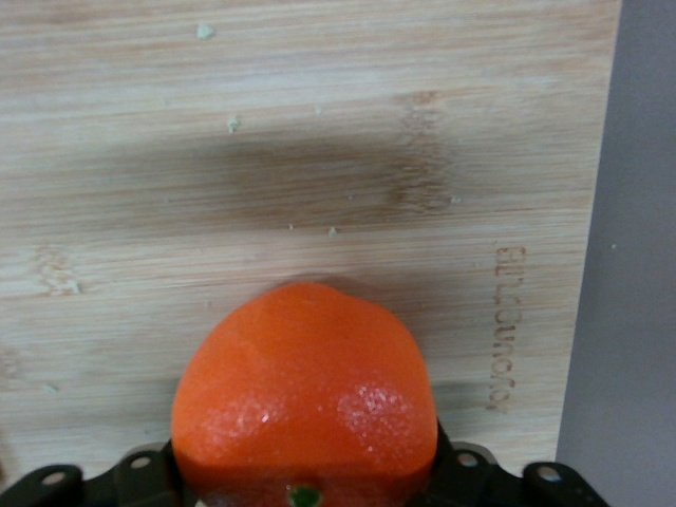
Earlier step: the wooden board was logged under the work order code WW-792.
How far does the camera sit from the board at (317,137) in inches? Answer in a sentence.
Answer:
The camera is 4.8 in from the board at (317,137).
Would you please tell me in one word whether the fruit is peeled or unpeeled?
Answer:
Unpeeled
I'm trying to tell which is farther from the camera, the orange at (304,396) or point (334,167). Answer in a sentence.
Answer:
I think point (334,167).
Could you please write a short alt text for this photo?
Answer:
A shiny orange fruit between black gripper fingers over a light wooden board.
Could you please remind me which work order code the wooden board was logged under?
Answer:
Work order code WW-792
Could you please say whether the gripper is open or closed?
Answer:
Closed around the fruit
